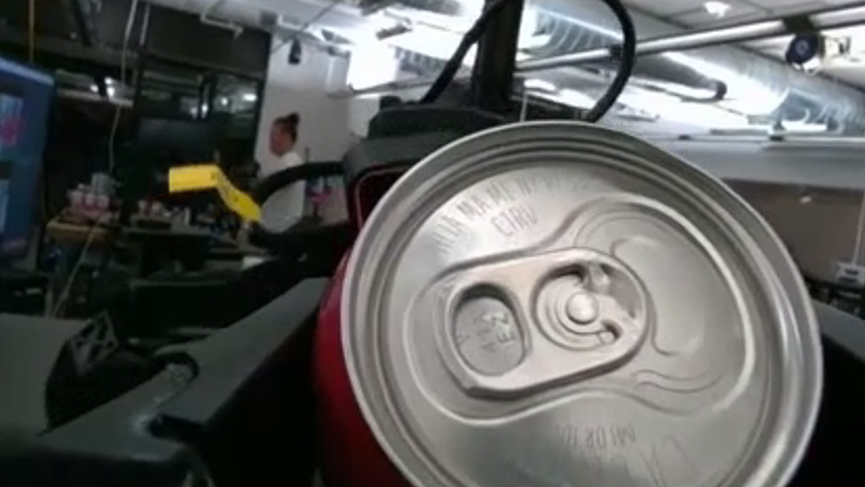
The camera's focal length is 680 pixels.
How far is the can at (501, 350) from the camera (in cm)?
7.4
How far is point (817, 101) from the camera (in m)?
5.25
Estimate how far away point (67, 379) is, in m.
0.53
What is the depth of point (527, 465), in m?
0.06
